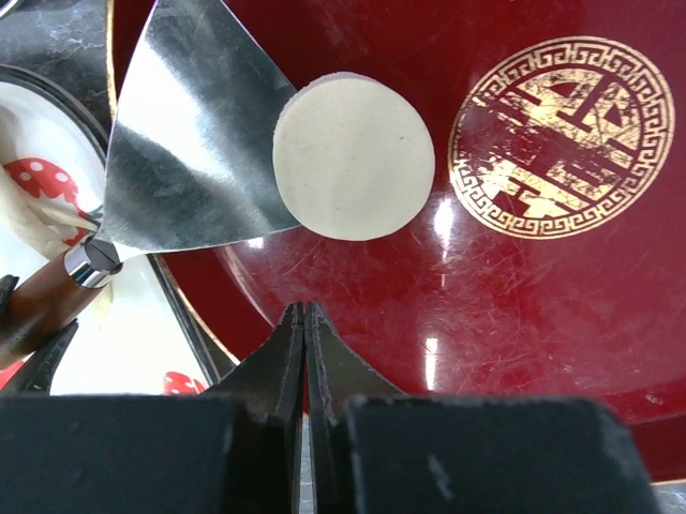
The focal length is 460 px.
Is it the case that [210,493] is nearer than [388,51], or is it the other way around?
[210,493]

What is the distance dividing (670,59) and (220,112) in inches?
5.49

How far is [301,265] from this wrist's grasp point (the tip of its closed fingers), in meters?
0.06

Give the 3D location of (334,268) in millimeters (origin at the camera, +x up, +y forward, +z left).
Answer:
(-5, 202, 4)

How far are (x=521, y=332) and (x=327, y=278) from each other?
87 millimetres

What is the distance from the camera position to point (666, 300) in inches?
7.40

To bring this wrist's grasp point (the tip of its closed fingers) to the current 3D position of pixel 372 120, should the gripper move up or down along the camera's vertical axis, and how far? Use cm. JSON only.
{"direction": "up", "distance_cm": 5.8}

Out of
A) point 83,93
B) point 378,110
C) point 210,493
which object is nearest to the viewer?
point 210,493

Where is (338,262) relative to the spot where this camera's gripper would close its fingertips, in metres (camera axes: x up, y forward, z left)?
(0.015, 0.051, -0.010)

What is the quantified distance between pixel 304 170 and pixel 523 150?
79mm

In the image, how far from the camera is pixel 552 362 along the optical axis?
212 millimetres

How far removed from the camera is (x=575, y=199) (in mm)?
173

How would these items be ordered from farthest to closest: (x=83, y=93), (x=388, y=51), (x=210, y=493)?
1. (x=83, y=93)
2. (x=388, y=51)
3. (x=210, y=493)

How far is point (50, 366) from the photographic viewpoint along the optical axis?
0.18 metres

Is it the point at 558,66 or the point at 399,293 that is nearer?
the point at 558,66

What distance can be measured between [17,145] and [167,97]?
9.8 centimetres

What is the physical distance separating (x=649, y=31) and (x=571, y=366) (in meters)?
0.14

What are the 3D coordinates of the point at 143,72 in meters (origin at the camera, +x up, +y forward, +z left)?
(0.057, 0.137, 0.061)

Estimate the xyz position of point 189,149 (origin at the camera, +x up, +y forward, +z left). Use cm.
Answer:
(3.6, 15.1, 5.1)

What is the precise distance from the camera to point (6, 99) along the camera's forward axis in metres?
0.17

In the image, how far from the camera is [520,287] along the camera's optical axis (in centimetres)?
19.4

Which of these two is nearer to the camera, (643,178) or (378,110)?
(378,110)

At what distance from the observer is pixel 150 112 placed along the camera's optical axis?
0.14 m

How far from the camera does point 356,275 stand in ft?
0.66

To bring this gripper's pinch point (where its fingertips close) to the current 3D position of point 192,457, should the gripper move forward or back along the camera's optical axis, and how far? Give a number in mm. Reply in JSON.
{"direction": "back", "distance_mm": 118}

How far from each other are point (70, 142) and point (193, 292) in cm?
8.0

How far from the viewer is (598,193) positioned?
17.0 centimetres
